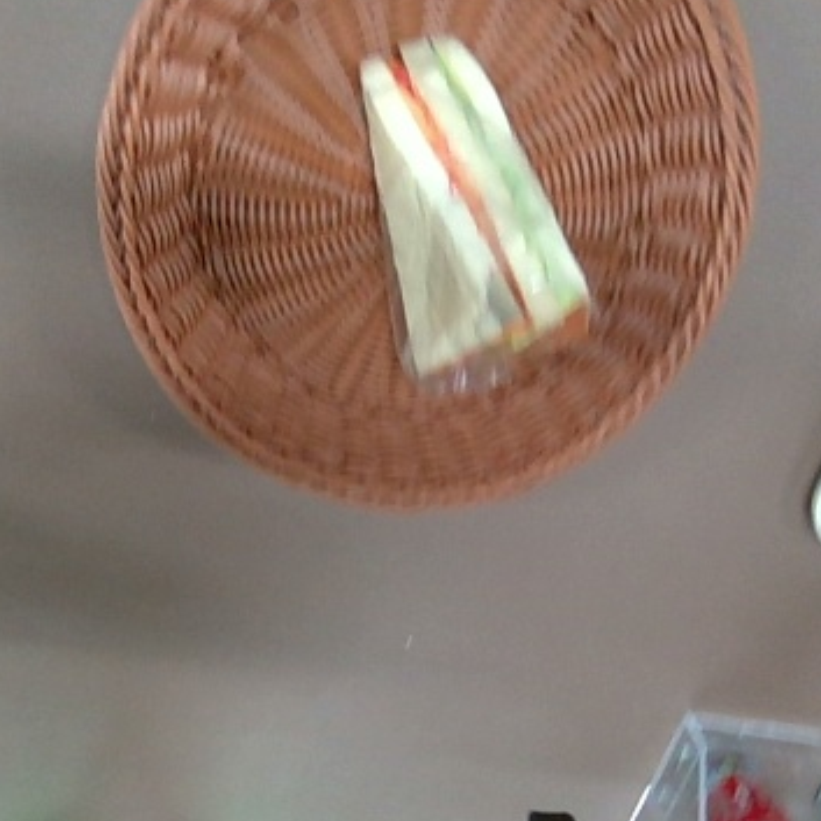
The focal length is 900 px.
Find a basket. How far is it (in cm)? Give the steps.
Location: (231, 163)
Edges: (103, 237), (745, 237)
Apparent span = 745 − 103 = 642 px
Real span ≈ 29.3 cm
Distance from the camera = focal length × real span / apparent span = 900 × 29.3 / 642 = 41.1 cm
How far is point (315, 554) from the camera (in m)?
0.552
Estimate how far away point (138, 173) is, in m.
0.401
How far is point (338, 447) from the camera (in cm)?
47.7
